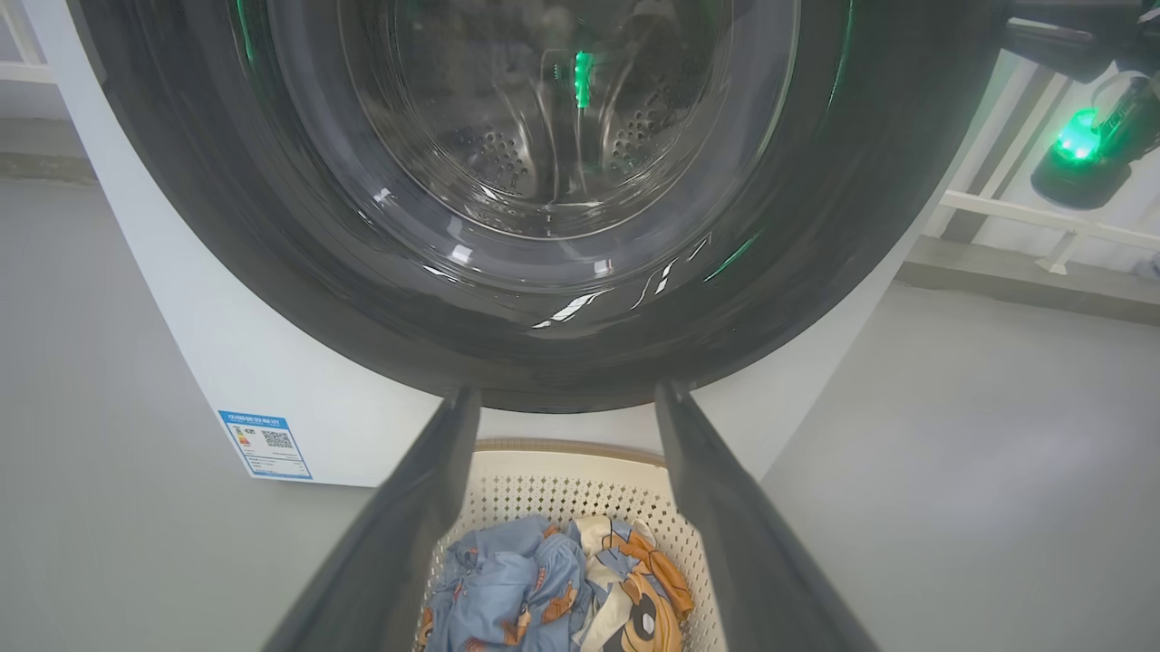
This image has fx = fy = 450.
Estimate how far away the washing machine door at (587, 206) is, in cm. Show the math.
Actual size ≈ 46.1 cm
Edge pixels: (175, 206), (922, 206)
Apparent size = 922 - 175 = 747 px
Distance from the camera = focal length · actual size / apparent size = 450 · 46.1 / 747 = 27.8 cm
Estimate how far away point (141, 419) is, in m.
0.568
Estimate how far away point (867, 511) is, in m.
0.624
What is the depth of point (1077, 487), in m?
0.711
